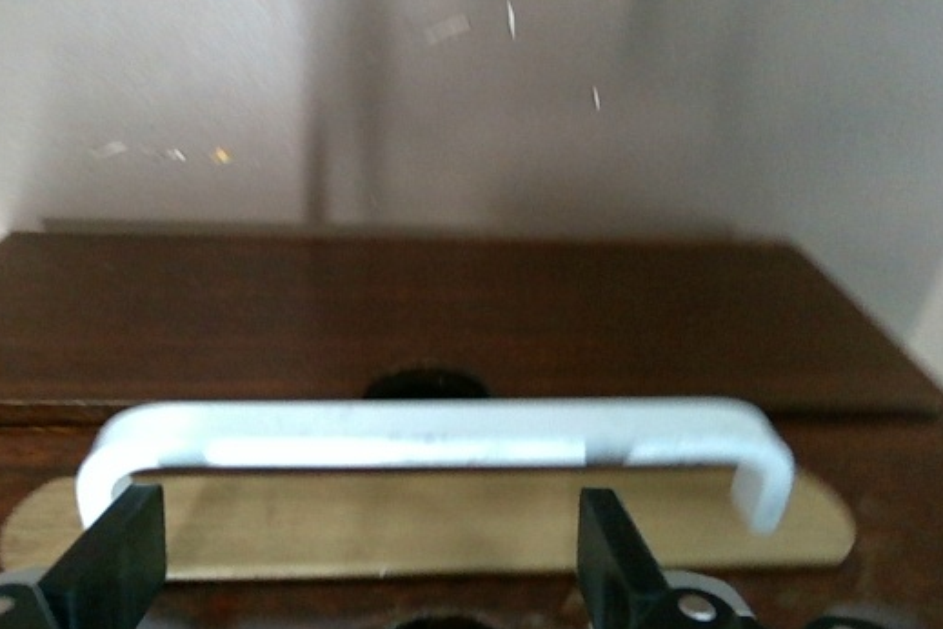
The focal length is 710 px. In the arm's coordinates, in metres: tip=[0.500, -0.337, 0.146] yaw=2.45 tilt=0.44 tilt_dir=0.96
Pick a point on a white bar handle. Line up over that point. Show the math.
White bar handle: at (571, 431)
Spot straight below the gripper: (376, 200)
Offset right in the image ≈ 0.045 m
Offset up in the image ≈ 0.019 m (measured parallel to the ground, though from here the point appears below the landing spot)
Image right, in the arm's axes = (cos(yaw), sin(yaw)) = (cos(2.45), sin(2.45)) = (-0.770, 0.638)
Image up, in the arm's axes = (-sin(yaw), cos(yaw)) = (-0.638, -0.770)
Move = offset right × image right + offset up × image up = 0.045 × (-0.770, 0.638) + 0.019 × (-0.638, -0.770) = (-0.047, 0.014) m
Goal = tip + move = (0.500, -0.337) + (-0.047, 0.014) = (0.453, -0.323) m
Length of the move = √((-0.047)² + 0.014²) = 0.049 m
Lined up already (within 0.02 m)? 0.049 ≥ 0.02, so no
